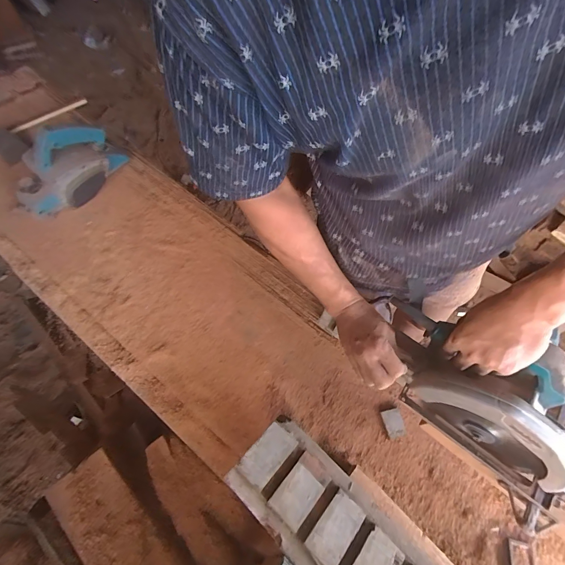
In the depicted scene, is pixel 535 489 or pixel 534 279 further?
pixel 535 489

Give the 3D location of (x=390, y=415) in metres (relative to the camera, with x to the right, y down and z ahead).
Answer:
(0.206, 0.254, 0.606)

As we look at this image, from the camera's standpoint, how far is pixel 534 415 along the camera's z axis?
0.362 meters

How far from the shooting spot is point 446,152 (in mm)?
240

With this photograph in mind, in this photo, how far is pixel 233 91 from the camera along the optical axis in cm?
23.4

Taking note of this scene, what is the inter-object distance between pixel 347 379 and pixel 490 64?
0.566 m

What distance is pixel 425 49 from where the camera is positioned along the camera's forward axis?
0.181 meters

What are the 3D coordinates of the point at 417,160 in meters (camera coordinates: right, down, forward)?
(0.107, -0.096, 0.248)

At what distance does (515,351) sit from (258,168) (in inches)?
14.54

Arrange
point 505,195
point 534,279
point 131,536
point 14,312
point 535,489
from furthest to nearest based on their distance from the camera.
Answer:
point 14,312 → point 131,536 → point 535,489 → point 534,279 → point 505,195

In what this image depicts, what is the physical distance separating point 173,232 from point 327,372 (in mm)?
487

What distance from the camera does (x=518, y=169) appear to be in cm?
25.2

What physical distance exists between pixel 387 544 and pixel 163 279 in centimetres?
61.6

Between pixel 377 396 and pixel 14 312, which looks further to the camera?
pixel 14 312

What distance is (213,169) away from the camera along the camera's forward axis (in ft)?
1.150

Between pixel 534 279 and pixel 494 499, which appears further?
pixel 494 499

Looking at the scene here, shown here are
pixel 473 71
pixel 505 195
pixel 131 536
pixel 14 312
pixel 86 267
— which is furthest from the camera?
pixel 14 312

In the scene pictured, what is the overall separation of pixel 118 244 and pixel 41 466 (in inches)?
43.32

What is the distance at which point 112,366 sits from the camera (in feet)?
2.094

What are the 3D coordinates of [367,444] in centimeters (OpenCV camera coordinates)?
(15.8, 30.2, 59.0)

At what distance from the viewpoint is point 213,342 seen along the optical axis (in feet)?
2.139

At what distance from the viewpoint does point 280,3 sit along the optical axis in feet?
0.600

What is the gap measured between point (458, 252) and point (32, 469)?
164.5 cm
